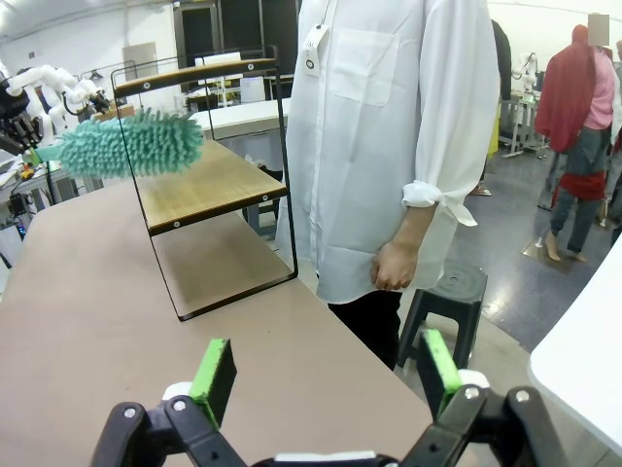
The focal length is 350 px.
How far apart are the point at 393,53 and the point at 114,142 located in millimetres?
487

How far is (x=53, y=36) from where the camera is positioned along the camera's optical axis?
3.892m

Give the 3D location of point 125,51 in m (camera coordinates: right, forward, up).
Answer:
(-3.169, 4.787, 3.287)

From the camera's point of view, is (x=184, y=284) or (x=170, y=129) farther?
(x=184, y=284)

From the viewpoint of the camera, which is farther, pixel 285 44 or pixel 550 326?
pixel 285 44

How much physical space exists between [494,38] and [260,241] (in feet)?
1.922

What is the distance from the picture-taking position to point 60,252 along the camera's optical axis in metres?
0.699

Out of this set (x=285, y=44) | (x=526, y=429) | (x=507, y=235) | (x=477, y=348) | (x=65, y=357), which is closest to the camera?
(x=526, y=429)

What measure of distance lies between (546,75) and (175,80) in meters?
2.071

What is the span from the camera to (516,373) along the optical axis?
121.6 cm

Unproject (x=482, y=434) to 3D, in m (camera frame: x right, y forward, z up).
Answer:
(0.052, 0.086, -0.058)

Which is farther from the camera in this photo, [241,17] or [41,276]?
[241,17]

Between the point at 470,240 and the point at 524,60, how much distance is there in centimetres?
294.1

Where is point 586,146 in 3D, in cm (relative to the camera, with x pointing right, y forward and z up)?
(155.4, 147.5, 54.1)

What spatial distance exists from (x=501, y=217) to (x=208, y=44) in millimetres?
5818

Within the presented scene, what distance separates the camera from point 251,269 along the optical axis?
61.4cm

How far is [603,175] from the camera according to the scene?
1.495m

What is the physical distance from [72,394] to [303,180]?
0.637 metres

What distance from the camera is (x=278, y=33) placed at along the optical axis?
20.074 ft

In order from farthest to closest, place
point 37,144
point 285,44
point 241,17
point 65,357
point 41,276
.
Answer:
point 285,44
point 241,17
point 41,276
point 37,144
point 65,357

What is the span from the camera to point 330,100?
0.621 meters

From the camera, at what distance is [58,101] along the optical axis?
2.165 metres

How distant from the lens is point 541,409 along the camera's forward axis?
0.076 m
